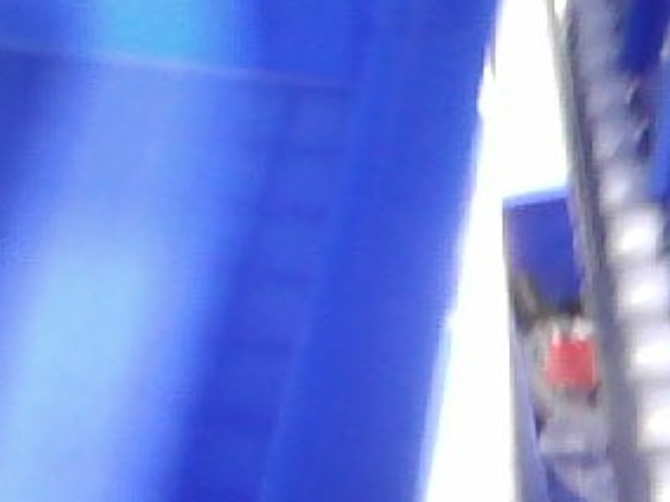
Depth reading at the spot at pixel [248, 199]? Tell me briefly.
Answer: Its depth is about 13.2 inches.
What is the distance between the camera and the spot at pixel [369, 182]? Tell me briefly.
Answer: The spot at pixel [369, 182] sits about 6.6 inches away.
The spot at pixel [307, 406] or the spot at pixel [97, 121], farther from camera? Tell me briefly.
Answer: The spot at pixel [97, 121] is the more distant one.
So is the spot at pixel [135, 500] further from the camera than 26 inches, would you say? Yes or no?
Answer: no
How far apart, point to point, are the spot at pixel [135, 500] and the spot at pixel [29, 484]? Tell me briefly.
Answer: roughly 1.0 inches
